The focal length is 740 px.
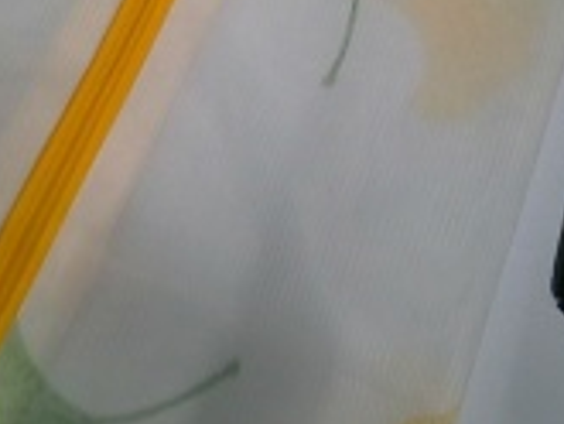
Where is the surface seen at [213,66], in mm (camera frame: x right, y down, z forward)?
(-15, -32, 162)

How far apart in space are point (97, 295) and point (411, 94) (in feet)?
0.275

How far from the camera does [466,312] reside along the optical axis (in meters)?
0.165

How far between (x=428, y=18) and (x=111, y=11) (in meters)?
0.075

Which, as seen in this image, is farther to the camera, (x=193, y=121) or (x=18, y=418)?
(x=193, y=121)

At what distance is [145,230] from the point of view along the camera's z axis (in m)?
0.151

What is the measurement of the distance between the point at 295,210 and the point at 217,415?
0.045 m

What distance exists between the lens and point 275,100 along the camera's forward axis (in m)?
0.164

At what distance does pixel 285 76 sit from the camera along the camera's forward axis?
16.6 centimetres

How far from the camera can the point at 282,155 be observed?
0.162 m

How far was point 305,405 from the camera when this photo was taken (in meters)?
0.152

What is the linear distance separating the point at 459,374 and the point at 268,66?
77 millimetres

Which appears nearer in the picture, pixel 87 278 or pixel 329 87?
pixel 87 278

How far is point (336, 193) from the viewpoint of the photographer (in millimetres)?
164

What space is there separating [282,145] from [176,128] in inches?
0.92

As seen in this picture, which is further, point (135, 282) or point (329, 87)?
point (329, 87)

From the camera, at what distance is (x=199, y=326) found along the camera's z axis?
0.492 ft

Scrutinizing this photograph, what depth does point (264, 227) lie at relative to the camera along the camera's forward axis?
6.21 inches

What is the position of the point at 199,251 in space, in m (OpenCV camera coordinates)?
(-0.017, 0.008, 0.153)

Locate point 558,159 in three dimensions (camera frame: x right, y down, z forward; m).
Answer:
(0.063, -0.013, 0.181)

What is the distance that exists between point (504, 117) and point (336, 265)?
0.181 ft
